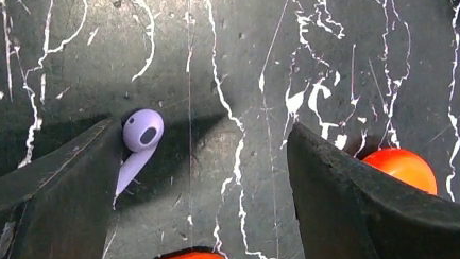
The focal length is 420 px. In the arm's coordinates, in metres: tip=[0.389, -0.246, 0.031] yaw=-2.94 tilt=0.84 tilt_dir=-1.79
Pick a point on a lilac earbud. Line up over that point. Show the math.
Lilac earbud: pixel (142, 130)
Spot straight below the gripper: (186, 121)
Offset right in the picture ≈ -0.020 m
Offset up in the picture ≈ 0.000 m
Picture right, in the arm's axes = (cos(yaw), sin(yaw)) = (cos(-2.94), sin(-2.94)) = (-0.980, -0.200)
Picture up, in the arm's axes = (-sin(yaw), cos(yaw)) = (0.200, -0.980)
Move = offset right × picture right + offset up × picture up = -0.020 × (-0.980, -0.200) + 0.000 × (0.200, -0.980) = (0.020, 0.004) m
New position = tip + move = (0.389, -0.246) + (0.020, 0.004) = (0.409, -0.242) m
Length of the move = √(0.020² + 0.004²) = 0.02040 m
Lined up to begin with (within 0.02 m)? 0.02040 ≥ 0.02, so no
